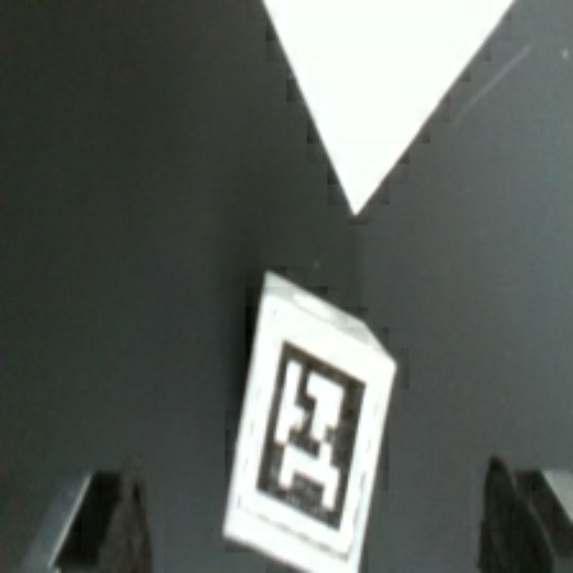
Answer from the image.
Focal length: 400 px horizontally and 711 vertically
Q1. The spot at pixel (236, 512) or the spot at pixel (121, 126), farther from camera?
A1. the spot at pixel (121, 126)

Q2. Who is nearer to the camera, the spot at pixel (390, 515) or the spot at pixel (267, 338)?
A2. the spot at pixel (267, 338)

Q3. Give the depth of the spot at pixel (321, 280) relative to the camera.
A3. 0.119 metres

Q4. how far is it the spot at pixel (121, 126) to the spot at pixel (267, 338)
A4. 0.059 metres

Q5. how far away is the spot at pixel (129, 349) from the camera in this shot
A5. 0.118 metres

